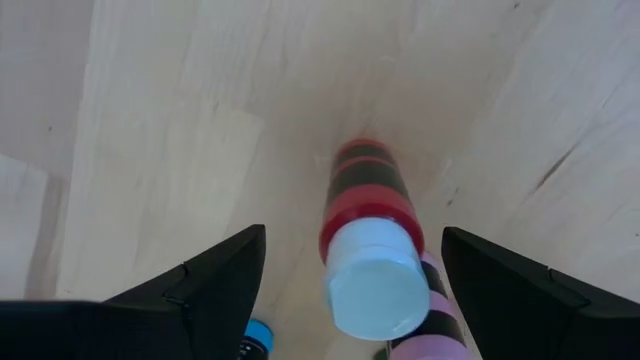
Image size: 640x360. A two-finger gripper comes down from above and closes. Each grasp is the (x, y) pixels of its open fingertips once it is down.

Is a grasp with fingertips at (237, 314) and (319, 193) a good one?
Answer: No

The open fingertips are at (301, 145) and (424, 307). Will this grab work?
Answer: Yes

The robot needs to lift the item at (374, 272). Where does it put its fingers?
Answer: [[287, 240], [455, 223]]

